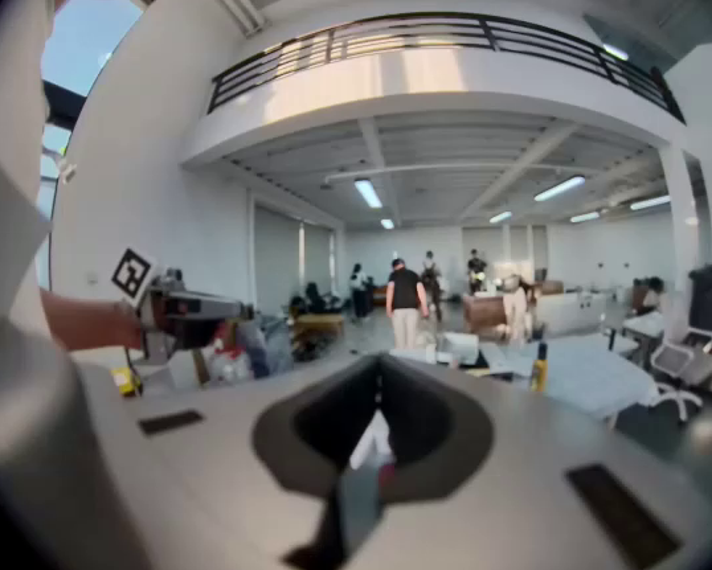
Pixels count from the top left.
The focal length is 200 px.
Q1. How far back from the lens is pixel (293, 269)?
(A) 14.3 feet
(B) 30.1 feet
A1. (A) 14.3 feet

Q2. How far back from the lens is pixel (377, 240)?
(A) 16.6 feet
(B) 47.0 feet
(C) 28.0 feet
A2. (A) 16.6 feet

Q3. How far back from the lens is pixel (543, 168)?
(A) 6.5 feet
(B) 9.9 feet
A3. (A) 6.5 feet

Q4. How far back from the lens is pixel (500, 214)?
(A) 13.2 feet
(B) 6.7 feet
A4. (A) 13.2 feet

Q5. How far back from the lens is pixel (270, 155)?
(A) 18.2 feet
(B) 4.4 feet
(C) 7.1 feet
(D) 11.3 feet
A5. (C) 7.1 feet

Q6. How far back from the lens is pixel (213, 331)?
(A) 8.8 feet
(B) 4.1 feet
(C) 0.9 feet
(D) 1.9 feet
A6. (C) 0.9 feet

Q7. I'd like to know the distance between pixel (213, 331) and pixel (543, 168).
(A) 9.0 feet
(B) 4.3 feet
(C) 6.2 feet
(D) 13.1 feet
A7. (D) 13.1 feet

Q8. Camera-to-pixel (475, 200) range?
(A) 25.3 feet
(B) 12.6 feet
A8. (B) 12.6 feet

